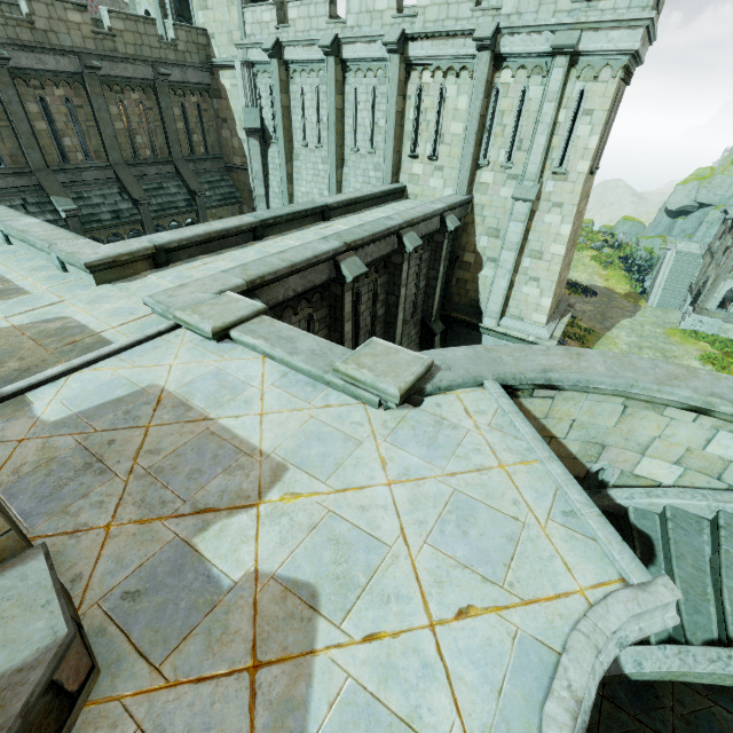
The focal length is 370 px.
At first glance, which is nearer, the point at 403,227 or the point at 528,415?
the point at 528,415

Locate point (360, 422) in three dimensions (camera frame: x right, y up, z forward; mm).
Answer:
(-74, -652, 4301)

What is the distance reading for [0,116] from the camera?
1432 centimetres

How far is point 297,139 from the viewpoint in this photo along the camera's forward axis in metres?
19.2

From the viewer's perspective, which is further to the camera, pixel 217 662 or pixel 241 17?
pixel 241 17

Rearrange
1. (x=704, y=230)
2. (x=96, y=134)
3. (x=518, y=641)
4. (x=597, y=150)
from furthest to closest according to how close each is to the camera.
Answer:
(x=704, y=230), (x=96, y=134), (x=597, y=150), (x=518, y=641)

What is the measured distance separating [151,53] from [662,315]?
38.9 m

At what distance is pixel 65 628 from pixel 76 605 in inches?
33.4

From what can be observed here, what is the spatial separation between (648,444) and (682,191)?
151 feet

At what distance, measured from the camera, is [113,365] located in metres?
5.03

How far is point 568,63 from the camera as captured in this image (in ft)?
39.7

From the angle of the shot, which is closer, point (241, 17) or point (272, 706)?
point (272, 706)

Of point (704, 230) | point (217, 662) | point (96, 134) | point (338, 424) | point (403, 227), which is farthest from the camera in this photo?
point (704, 230)

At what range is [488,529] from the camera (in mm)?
3242

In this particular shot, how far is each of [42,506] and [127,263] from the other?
6630 millimetres

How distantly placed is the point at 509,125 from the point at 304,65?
1021 cm

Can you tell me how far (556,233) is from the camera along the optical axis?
14.5 meters

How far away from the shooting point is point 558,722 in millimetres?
2180

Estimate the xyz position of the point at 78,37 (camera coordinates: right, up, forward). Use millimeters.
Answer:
(-11930, 13638, 15180)

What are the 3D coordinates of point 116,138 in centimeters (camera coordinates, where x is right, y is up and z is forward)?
(-1187, 1084, 1739)

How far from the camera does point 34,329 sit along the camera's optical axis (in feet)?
21.1

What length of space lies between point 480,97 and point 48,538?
16.8 m

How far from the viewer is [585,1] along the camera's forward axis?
11.1m
